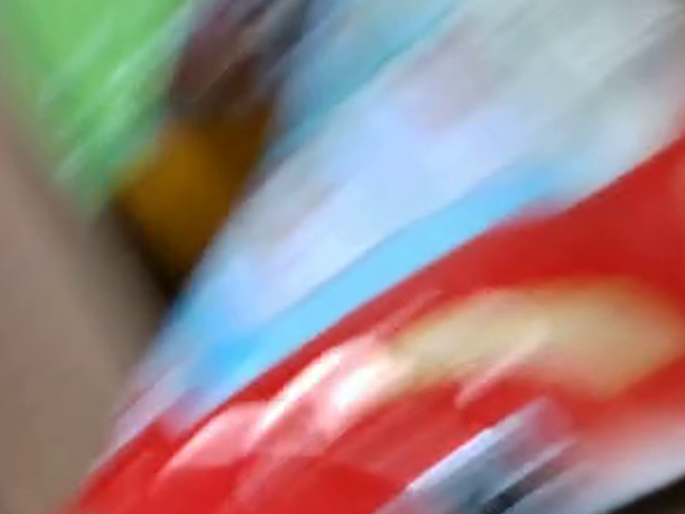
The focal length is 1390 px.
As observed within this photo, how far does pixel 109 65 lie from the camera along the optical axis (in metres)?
0.259

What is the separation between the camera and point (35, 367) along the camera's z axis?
0.968 feet

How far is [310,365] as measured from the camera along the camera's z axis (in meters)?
0.225

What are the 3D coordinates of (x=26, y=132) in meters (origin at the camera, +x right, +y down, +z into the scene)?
(-0.061, -0.024, 0.272)

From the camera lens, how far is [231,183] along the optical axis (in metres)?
0.282

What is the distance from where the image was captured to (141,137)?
26.6 cm

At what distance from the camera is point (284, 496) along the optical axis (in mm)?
234

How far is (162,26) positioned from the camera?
25.8 centimetres

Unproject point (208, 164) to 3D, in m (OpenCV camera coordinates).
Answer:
(-0.026, -0.018, 0.278)

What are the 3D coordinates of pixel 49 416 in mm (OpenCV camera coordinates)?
(-64, 34, 301)

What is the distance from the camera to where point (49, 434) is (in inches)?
12.06

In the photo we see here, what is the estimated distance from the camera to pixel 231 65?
0.893ft

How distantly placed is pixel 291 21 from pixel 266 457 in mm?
91

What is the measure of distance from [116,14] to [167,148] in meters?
0.028
